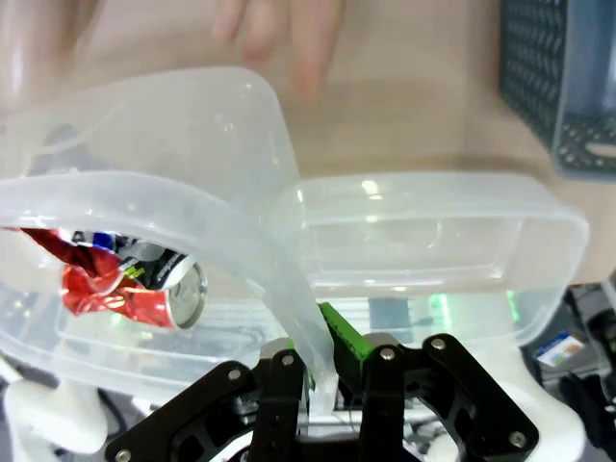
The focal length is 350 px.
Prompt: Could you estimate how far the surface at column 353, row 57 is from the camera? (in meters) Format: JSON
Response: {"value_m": 0.279}

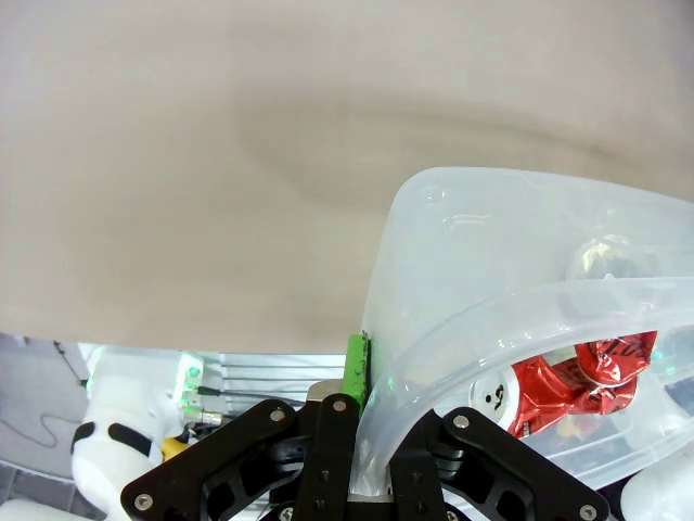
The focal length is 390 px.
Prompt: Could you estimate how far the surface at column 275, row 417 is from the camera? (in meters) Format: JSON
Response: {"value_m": 0.104}

